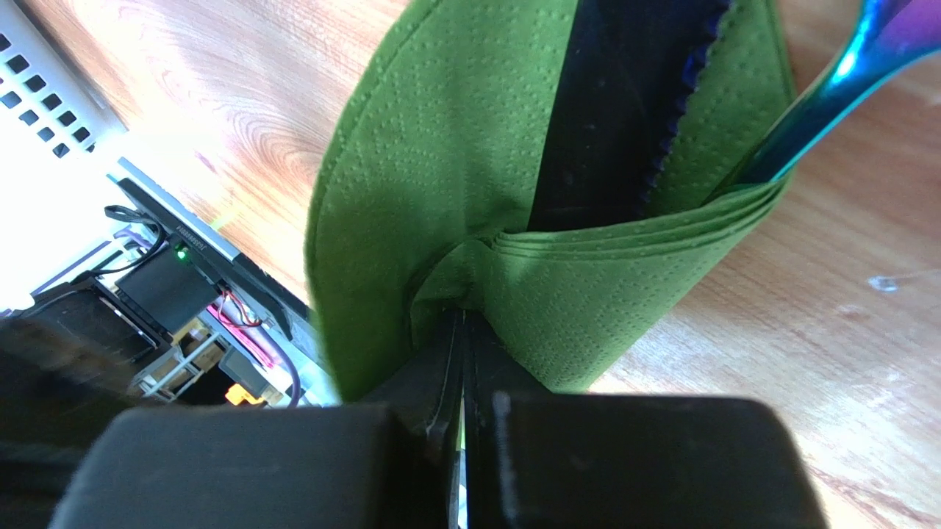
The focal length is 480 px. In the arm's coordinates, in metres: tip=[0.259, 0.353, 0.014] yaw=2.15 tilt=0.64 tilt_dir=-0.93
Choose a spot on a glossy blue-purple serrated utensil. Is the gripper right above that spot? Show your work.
Glossy blue-purple serrated utensil: at (897, 37)
Spot straight below the gripper: (470, 307)
Gap right in the image ≈ 0.055 m
Gap up in the image ≈ 0.106 m
Image right, in the arm's axes = (cos(yaw), sin(yaw)) = (cos(2.15), sin(2.15)) = (-0.547, 0.837)
Image up, in the arm's axes = (-sin(yaw), cos(yaw)) = (-0.837, -0.547)
Move = gap right × image right + gap up × image up = 0.055 × (-0.547, 0.837) + 0.106 × (-0.837, -0.547) = (-0.119, -0.012) m
New position = tip + move = (0.259, 0.353) + (-0.119, -0.012) = (0.140, 0.341) m
Length of the move = √((-0.119)² + (-0.012)²) = 0.120 m
Lined up (within 0.02 m)? 0.120 ≥ 0.02, so no
